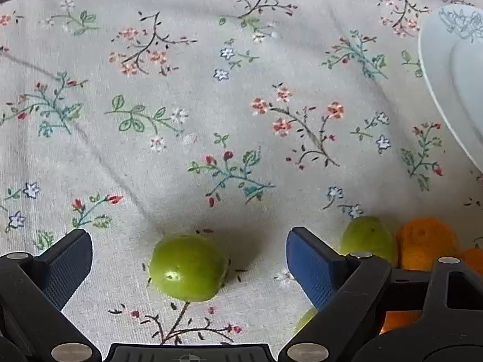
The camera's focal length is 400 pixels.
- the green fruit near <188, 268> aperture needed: 3.1 centimeters.
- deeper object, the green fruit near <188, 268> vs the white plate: The white plate.
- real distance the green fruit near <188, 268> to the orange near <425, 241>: 10.9 centimeters.
